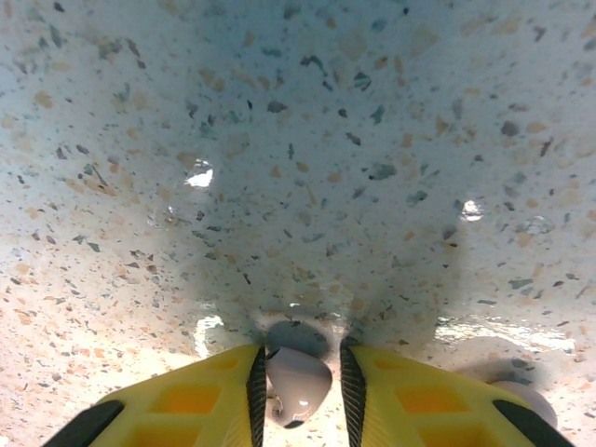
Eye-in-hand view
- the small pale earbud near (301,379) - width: 1.3 cm
